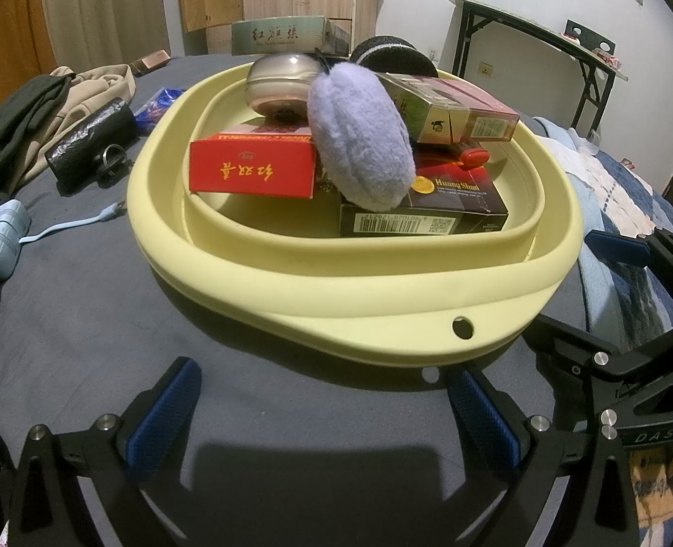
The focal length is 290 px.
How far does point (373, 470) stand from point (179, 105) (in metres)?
0.205

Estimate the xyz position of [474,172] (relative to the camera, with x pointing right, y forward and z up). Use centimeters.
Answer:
(7.0, 12.7, 5.1)

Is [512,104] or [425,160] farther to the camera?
[512,104]

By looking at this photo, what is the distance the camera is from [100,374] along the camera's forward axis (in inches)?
3.68

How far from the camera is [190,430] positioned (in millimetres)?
89

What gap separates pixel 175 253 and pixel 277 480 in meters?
0.088

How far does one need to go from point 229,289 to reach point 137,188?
69mm

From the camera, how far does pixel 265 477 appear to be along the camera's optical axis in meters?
0.083

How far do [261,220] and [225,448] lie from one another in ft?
0.337

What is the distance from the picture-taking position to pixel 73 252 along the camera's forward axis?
0.421 feet

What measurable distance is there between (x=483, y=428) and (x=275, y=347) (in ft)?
0.279

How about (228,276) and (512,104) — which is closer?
(228,276)

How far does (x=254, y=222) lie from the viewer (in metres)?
0.133

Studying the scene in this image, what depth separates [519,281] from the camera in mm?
82

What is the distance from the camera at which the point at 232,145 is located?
99mm

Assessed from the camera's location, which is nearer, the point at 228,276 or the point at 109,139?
the point at 228,276

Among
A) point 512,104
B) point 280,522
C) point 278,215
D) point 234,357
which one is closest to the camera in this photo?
point 280,522

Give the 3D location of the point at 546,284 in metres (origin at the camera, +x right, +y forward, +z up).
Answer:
(0.077, 0.085, -0.004)

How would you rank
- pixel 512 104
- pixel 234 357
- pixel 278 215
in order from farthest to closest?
pixel 512 104 → pixel 278 215 → pixel 234 357

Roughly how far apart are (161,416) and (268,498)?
4.8 cm

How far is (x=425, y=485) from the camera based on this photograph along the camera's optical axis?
8.3 cm

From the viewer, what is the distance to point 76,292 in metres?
0.114

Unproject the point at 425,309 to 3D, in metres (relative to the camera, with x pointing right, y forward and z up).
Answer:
(0.025, 0.079, -0.010)
